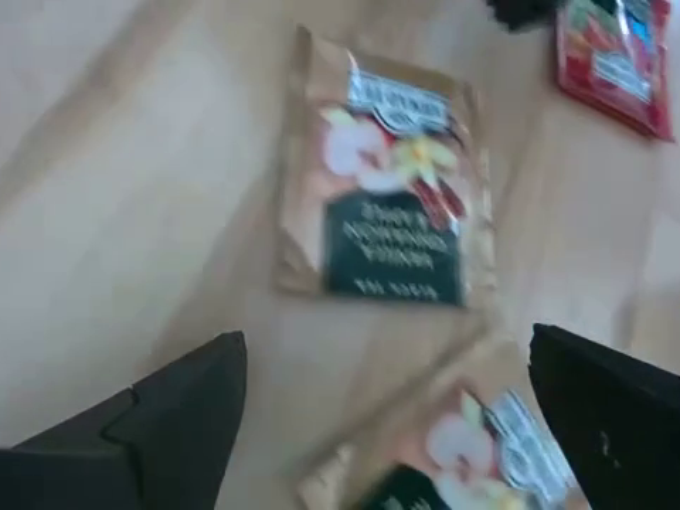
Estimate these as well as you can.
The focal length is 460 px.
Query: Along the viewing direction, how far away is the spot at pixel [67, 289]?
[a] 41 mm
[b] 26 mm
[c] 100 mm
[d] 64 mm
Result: c
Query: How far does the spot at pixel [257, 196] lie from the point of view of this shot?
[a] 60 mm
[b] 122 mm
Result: b
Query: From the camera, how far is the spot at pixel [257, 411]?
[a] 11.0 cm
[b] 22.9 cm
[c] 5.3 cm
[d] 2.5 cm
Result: a
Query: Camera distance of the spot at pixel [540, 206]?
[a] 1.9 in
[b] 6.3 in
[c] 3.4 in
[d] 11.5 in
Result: b
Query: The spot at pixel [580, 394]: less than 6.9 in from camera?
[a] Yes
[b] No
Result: a
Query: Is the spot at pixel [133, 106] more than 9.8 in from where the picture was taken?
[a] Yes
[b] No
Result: b
